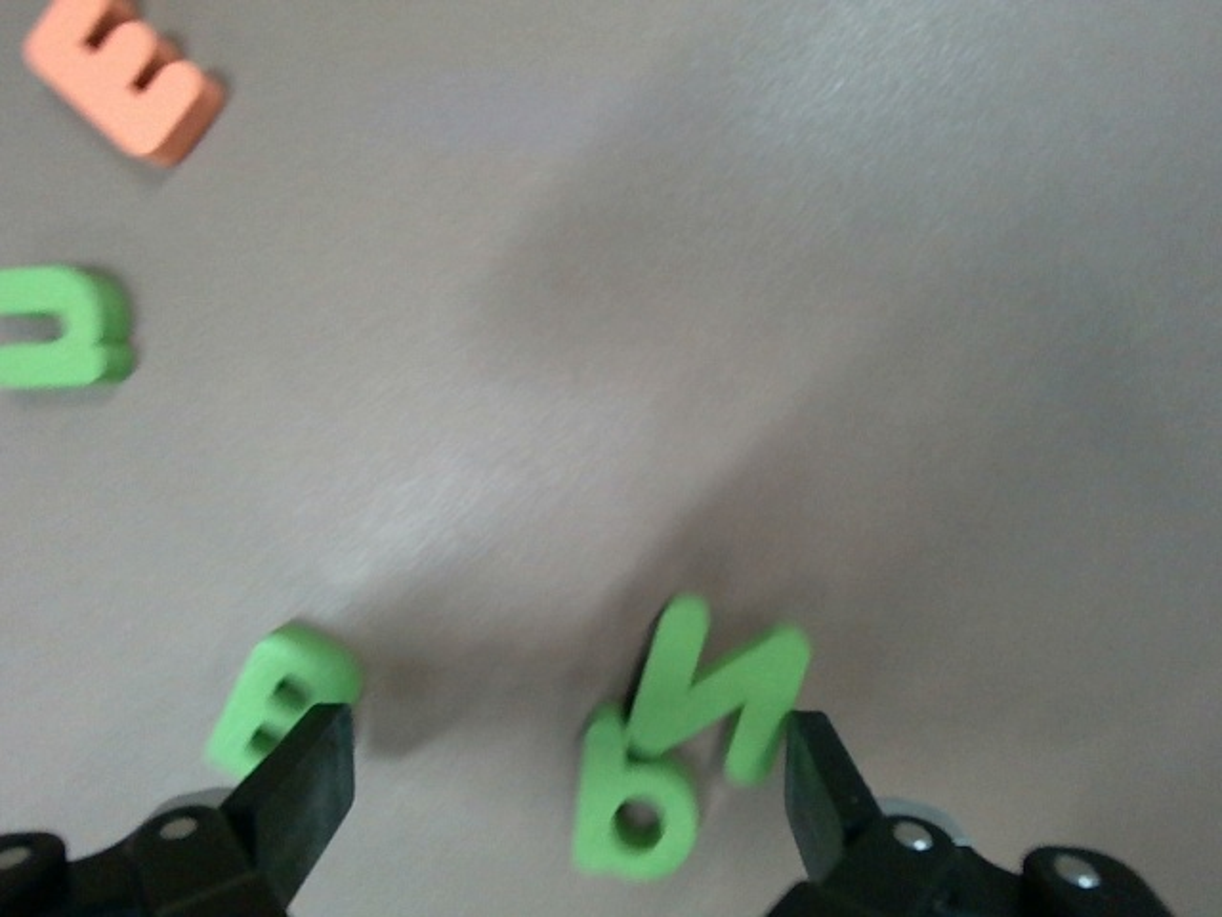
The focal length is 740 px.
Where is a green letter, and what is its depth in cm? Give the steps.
Position in the image: (608, 845)
Edges: (580, 788), (695, 802)
Size in the image = √((695 − 580)² + (802 − 788)²) = 116 px
Physical size ≈ 2.3 cm
Depth = focal length × physical size / size in the image = 740 × 2.3 / 116 = 14.7 cm
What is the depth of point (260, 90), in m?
0.147
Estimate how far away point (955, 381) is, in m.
0.145
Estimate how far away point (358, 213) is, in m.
0.148
